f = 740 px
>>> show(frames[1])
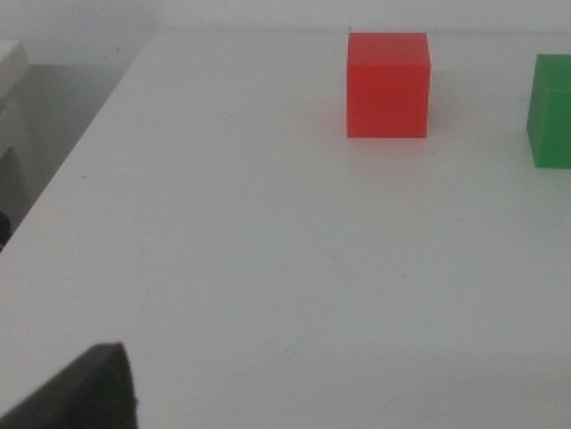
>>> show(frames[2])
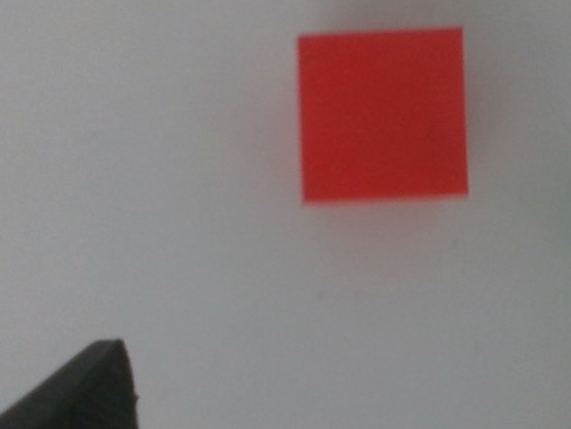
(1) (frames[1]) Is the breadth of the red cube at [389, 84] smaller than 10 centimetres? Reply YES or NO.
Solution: YES.
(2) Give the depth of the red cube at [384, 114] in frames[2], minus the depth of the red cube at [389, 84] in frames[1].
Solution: -23.3 centimetres.
